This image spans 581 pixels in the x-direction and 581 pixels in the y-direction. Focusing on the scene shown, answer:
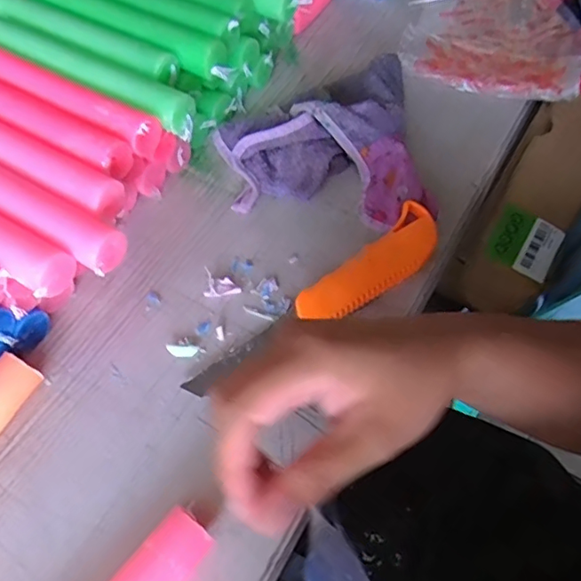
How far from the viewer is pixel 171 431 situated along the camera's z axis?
0.341 m

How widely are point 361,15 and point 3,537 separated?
0.521 m

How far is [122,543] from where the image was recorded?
1.023 feet

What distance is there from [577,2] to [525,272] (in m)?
0.235

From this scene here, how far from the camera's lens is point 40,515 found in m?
0.323

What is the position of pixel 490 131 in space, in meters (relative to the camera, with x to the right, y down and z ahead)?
(0.173, -0.137, 0.476)

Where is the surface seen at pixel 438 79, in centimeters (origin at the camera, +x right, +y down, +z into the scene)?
(12.9, -18.3, 47.8)

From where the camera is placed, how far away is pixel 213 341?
1.219ft

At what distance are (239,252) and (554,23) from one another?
352mm

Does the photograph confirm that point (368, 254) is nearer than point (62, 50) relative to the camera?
Yes

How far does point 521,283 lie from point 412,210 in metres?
0.142

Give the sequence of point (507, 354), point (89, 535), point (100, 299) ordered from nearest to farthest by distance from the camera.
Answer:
1. point (507, 354)
2. point (89, 535)
3. point (100, 299)

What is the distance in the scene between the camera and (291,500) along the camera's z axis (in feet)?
0.680

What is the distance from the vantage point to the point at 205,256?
0.405 m

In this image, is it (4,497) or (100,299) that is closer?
(4,497)

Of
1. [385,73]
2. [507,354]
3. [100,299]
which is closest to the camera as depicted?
[507,354]

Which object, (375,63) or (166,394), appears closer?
(166,394)

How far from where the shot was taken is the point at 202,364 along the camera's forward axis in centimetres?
36.2

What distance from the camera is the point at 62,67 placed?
0.409 metres

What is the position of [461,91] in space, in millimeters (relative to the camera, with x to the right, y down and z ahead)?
(149, -173, 478)

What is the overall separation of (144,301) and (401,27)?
0.337 m

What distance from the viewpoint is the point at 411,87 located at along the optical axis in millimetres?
482

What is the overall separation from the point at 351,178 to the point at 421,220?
0.244 ft
